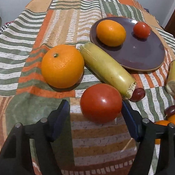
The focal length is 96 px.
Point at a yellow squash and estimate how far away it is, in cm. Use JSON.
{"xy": [107, 69], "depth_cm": 13.5}
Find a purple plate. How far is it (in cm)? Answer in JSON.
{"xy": [138, 53], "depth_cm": 19.6}
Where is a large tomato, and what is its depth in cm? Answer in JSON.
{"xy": [101, 102], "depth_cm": 9.4}
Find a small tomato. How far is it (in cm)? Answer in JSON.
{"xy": [141, 29], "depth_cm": 19.7}
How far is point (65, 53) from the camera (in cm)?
12.1
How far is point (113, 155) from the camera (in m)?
0.089
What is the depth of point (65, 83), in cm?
12.4
